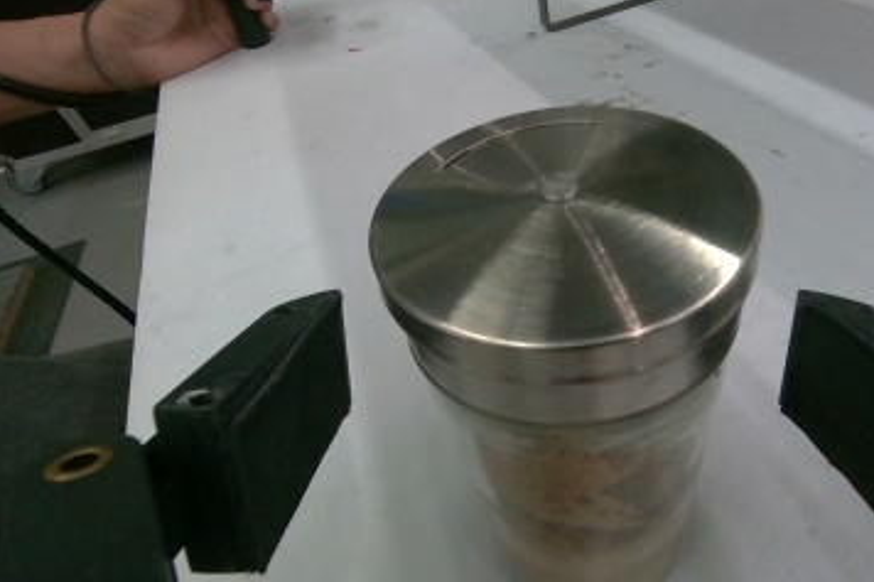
<question>Judging by the image, how wide do you think the lid is?
A) 9.2 centimetres B) 4.3 centimetres C) 6.3 centimetres</question>
<answer>B</answer>
<question>How much distance separates the camera from the lid?
A) 25.0 centimetres B) 6.4 centimetres C) 12.6 centimetres</question>
<answer>B</answer>
